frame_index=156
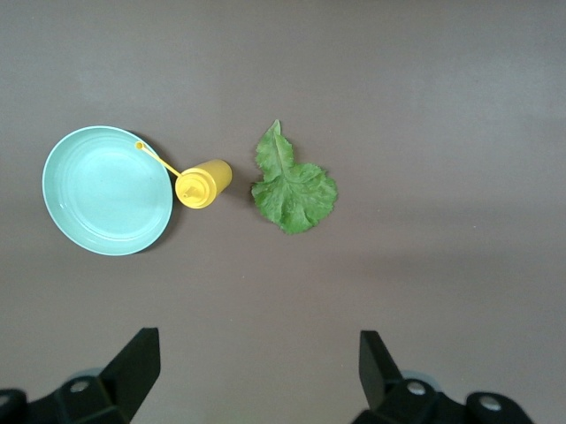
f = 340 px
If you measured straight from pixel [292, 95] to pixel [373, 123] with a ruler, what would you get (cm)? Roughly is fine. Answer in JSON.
{"answer_cm": 13}

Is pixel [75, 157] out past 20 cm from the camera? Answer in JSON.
{"answer": true}

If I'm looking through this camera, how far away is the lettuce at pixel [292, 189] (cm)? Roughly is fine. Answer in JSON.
{"answer_cm": 52}

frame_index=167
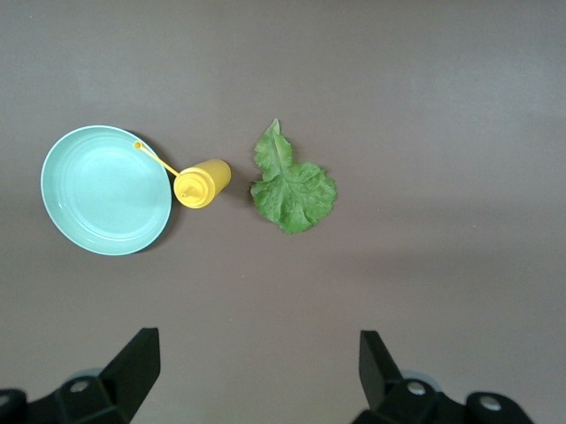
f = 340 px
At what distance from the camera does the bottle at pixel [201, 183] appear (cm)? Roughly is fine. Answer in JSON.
{"answer_cm": 38}

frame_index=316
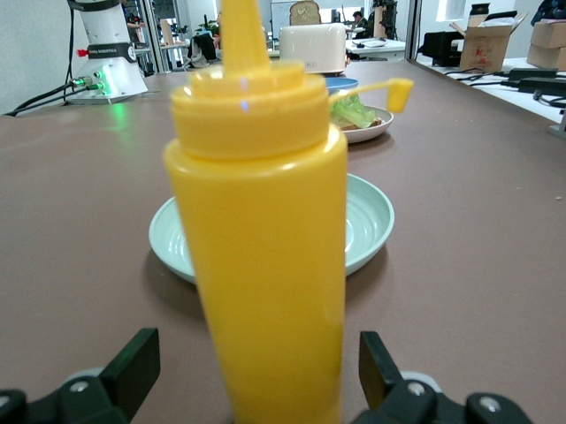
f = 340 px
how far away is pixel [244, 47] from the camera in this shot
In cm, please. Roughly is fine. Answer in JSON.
{"answer_cm": 7}

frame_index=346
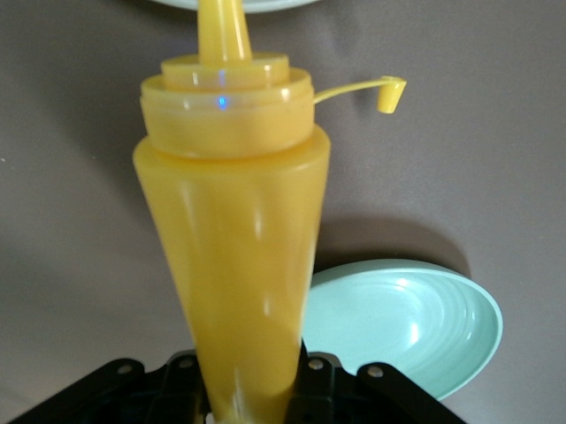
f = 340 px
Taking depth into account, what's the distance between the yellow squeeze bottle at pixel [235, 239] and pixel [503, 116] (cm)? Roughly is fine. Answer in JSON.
{"answer_cm": 17}

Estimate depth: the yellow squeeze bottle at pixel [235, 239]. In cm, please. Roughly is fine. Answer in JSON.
{"answer_cm": 9}

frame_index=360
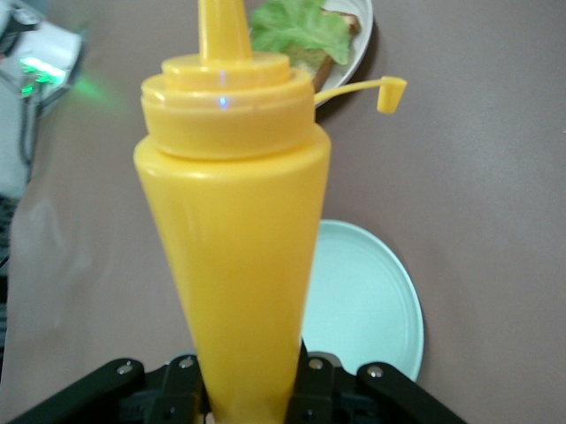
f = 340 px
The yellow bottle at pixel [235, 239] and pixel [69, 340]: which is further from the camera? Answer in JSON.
{"answer": "pixel [69, 340]"}

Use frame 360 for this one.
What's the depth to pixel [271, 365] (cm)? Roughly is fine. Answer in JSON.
{"answer_cm": 11}

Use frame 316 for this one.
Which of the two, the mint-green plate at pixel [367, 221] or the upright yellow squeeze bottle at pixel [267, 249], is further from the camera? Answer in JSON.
{"answer": "mint-green plate"}

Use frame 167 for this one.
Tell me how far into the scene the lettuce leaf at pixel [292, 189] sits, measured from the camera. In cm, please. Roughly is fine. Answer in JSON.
{"answer_cm": 52}

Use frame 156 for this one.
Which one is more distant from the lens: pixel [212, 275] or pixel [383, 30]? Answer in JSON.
{"answer": "pixel [212, 275]"}

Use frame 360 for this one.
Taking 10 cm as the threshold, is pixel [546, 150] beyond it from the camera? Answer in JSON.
{"answer": true}

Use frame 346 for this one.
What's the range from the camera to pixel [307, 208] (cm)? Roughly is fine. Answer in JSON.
{"answer_cm": 14}

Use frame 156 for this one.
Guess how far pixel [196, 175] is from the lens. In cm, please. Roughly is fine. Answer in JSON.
{"answer_cm": 38}

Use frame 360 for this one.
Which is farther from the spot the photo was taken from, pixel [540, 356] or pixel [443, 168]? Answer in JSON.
{"answer": "pixel [443, 168]"}

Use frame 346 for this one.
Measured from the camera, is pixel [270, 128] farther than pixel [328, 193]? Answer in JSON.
{"answer": false}

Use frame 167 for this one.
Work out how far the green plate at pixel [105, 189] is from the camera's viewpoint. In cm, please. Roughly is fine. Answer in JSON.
{"answer_cm": 53}

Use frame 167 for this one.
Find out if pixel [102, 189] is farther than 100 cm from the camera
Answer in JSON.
{"answer": false}

